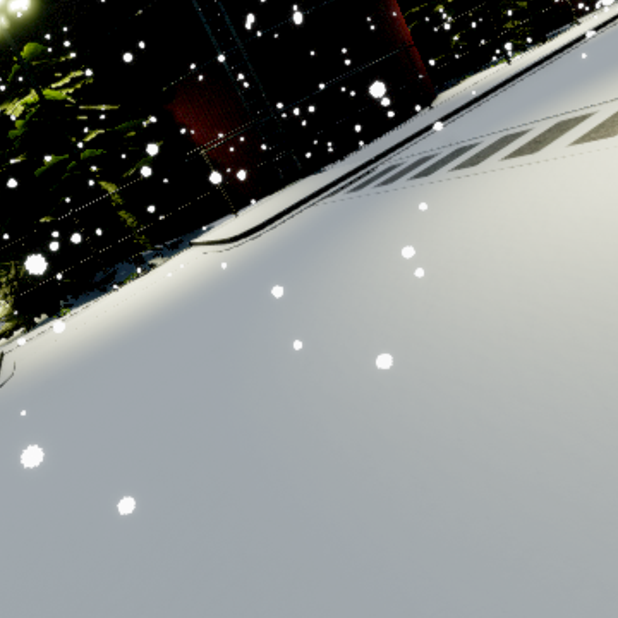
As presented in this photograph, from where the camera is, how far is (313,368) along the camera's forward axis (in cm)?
596

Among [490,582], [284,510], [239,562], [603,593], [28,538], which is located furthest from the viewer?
[28,538]

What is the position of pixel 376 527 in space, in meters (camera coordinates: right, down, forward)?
(0.39, 1.31, 3.54)

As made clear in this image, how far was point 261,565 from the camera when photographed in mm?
3666

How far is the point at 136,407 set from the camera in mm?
7388

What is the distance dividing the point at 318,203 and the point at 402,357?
11.4 metres

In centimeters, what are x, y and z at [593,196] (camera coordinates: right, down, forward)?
(334, -137, 680)

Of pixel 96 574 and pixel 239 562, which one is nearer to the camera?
pixel 239 562

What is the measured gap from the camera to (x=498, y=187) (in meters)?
8.94

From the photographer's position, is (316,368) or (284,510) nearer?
(284,510)

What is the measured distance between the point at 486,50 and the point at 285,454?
106 ft

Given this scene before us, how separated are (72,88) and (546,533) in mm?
21090

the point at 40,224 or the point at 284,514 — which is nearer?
the point at 284,514

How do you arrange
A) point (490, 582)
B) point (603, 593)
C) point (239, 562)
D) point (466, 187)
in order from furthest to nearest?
1. point (466, 187)
2. point (239, 562)
3. point (490, 582)
4. point (603, 593)

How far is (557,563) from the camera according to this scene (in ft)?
9.35

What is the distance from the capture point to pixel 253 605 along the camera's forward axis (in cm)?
340

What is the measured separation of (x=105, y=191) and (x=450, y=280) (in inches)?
636

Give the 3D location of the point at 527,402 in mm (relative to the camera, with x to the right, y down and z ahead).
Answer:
(1462, 612, 3973)

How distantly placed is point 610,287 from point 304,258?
21.2 feet

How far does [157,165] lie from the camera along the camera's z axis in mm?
24062

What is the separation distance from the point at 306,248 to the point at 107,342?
4.98m

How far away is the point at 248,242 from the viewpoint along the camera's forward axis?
15.5 m

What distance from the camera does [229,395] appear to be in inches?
249
